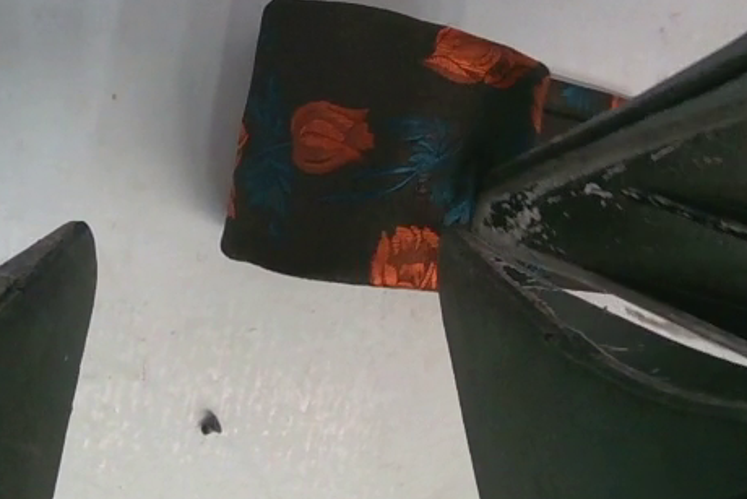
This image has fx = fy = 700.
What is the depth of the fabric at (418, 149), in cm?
17.0
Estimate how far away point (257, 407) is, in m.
0.221
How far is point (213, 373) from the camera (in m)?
0.213
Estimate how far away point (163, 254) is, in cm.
20.2
